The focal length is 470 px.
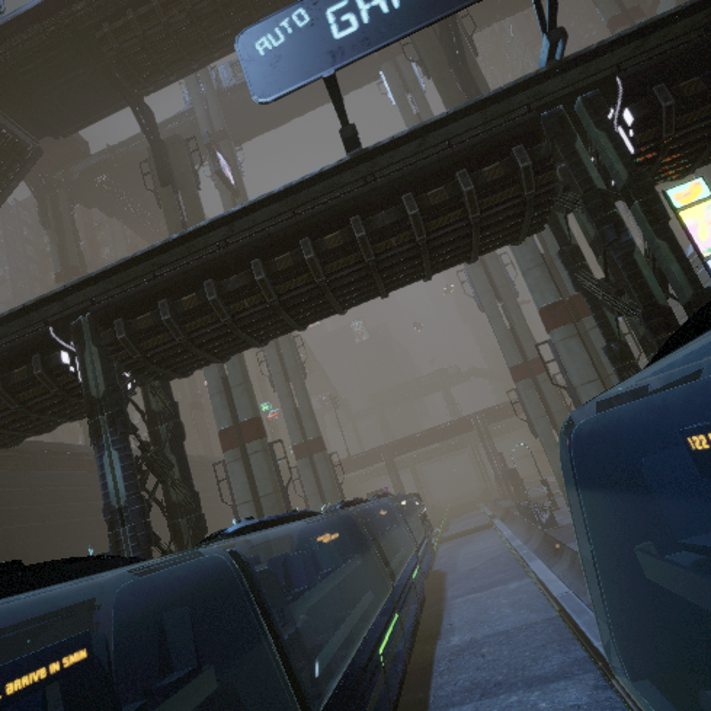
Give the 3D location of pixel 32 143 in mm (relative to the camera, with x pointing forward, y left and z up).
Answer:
(27588, 18554, 12063)

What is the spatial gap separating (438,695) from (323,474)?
18547mm

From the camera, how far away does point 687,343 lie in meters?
3.61

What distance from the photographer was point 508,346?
30.5 meters

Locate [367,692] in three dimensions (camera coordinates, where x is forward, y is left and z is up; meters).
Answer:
(8.52, -0.23, -6.55)

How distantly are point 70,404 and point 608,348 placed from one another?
50.6ft

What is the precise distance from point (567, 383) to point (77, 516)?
26.7m

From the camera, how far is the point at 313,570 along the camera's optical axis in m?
9.75

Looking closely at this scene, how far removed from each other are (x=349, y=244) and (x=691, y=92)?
8066 millimetres

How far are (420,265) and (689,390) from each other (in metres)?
8.28

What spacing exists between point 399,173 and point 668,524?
31.7 feet

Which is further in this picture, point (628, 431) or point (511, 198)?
point (511, 198)

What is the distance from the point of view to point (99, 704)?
3.93 meters

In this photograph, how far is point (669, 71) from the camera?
10783 millimetres

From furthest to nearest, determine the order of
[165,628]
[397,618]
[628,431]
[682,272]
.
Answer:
[397,618], [682,272], [165,628], [628,431]

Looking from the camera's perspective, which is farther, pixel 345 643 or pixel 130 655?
pixel 345 643

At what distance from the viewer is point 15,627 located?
18.8m

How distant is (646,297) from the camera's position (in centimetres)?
1010

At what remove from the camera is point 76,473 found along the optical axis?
26.9 meters

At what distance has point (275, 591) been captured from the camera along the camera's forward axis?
26.0 ft

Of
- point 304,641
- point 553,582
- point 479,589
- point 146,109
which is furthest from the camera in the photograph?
point 146,109

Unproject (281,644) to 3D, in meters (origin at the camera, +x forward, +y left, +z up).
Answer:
(6.42, 1.07, -4.21)

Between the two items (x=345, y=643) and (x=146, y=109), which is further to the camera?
(x=146, y=109)
